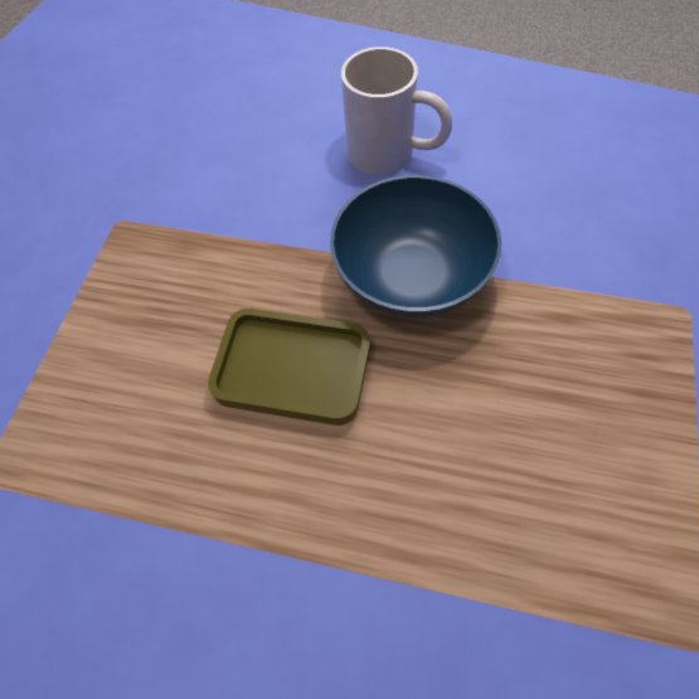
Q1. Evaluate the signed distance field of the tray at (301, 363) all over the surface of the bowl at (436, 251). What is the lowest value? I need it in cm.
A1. 1.7

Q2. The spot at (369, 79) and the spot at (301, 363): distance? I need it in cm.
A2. 27.6

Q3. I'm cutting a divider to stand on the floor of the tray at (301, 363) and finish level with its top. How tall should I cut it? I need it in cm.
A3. 0.9

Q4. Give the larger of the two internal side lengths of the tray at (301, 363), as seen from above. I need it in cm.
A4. 10.4

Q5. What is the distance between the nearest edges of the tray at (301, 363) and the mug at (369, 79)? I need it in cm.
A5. 17.5

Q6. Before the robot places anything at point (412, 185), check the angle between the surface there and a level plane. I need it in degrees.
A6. 76

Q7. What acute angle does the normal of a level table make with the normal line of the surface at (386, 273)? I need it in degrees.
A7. 1

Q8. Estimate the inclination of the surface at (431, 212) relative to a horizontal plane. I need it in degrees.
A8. 51

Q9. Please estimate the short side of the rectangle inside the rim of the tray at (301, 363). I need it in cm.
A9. 6.9

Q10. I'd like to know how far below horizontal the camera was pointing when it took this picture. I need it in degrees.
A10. 62

